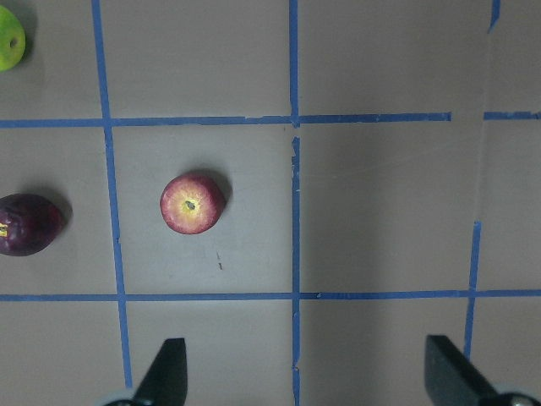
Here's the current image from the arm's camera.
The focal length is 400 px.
[request] Compute the depth of the purple apple seen at (24, 224) in camera coordinates.
[reply] 0.438m
[request] Which of the two, the red apple seen at (193, 204) or the surface at (284, 345), is further from the camera?
[reply] the surface at (284, 345)
[request] In terms of depth, which comes first from the camera: the surface at (43, 251) or the surface at (515, 19)?
[reply] the surface at (515, 19)
[request] Tell me how far into the scene the surface at (246, 112) sits, measured from the camera.
[reply] 0.471m
[request] Roughly how far is the purple apple seen at (24, 224) from the red apple seen at (193, 204) in the actual scene?
[reply] 0.188m
